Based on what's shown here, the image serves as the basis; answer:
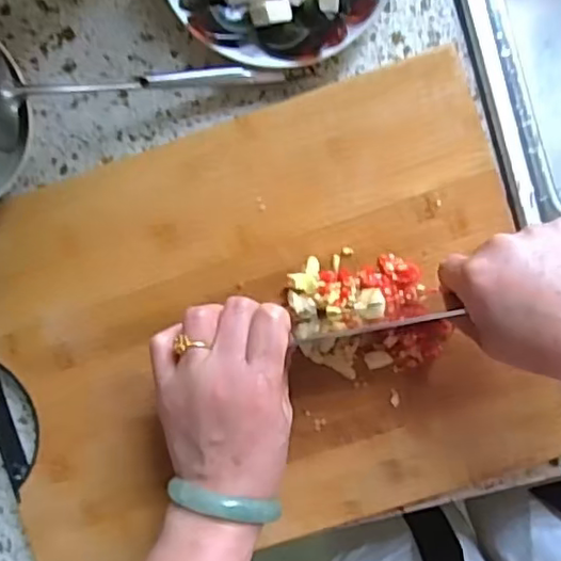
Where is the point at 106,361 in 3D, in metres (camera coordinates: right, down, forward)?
(-0.124, 0.058, 0.472)

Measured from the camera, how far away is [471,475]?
1.470 ft

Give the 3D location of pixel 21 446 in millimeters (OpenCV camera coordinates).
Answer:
(-194, 125, 501)

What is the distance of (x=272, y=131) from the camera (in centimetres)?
44.8

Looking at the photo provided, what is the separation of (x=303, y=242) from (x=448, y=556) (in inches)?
9.98

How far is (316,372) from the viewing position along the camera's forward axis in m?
0.454

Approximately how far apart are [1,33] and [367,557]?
1.709 ft

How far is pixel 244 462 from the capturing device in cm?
35.9

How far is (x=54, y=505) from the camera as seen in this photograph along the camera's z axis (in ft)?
1.570

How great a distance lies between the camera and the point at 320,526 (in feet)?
1.514

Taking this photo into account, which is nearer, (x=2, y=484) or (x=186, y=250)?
(x=186, y=250)

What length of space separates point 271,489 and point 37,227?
0.802ft

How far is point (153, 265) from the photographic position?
46.2 centimetres

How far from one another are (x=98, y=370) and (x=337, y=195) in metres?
0.211

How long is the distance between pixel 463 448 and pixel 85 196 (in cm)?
31.6

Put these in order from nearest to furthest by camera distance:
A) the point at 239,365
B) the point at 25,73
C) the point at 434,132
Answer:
the point at 239,365 < the point at 434,132 < the point at 25,73

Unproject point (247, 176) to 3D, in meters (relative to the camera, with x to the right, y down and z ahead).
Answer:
(-0.022, -0.071, 0.448)

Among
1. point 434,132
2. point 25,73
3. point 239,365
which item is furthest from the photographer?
point 25,73

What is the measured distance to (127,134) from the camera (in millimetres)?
487

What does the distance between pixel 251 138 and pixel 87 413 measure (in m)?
0.228

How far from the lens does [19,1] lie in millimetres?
490

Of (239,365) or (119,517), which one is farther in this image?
(119,517)

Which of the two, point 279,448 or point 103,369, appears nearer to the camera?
point 279,448
